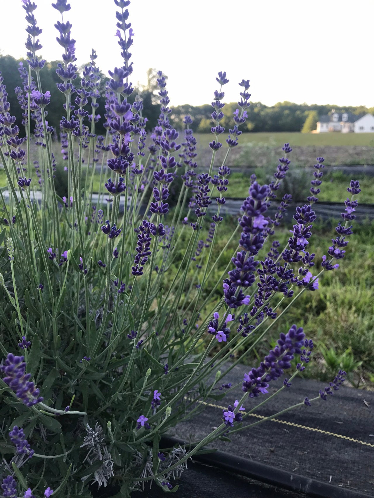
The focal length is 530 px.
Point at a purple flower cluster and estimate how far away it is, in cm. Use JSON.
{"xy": [248, 246], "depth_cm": 26.3}
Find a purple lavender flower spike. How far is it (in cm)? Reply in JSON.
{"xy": [342, 230], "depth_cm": 39.2}
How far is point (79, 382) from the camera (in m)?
0.373
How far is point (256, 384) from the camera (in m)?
0.284
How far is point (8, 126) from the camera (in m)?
0.341
